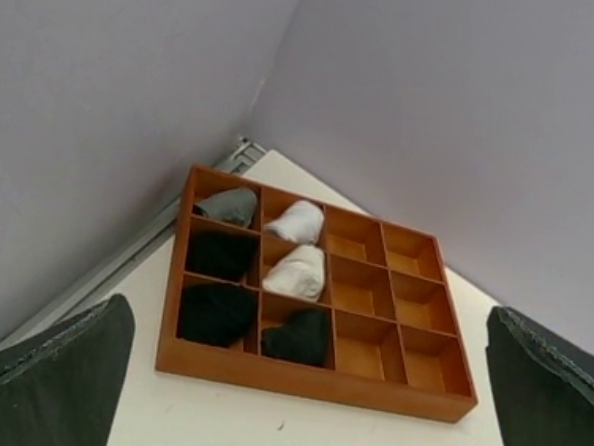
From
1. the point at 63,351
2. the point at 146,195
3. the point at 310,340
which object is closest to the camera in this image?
the point at 63,351

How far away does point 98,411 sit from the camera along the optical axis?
5.08 inches

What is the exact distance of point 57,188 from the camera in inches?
20.29

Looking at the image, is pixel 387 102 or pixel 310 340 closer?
pixel 310 340

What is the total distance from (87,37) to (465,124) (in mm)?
505

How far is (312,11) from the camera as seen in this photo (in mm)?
803

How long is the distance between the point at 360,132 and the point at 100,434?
0.756 m

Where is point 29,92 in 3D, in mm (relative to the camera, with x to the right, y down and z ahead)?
(-171, -83, 406)

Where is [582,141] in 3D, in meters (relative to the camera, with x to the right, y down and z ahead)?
(0.345, -0.099, 0.730)

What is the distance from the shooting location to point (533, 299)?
86.7cm

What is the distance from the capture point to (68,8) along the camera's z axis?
39.1 cm

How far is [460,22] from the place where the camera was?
0.726 meters

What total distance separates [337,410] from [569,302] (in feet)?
1.320

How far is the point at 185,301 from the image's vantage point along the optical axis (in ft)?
2.041

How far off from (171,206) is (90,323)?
0.665 meters

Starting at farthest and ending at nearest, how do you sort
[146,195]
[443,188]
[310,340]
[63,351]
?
[443,188], [146,195], [310,340], [63,351]

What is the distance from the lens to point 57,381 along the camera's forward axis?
4.35 inches

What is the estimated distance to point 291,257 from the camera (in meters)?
0.723

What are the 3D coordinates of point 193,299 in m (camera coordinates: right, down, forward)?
(-0.103, 0.077, 0.625)

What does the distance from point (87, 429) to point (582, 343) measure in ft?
2.896

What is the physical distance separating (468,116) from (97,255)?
0.475 m

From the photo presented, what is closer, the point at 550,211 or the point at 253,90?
the point at 550,211

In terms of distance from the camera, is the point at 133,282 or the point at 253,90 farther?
the point at 253,90
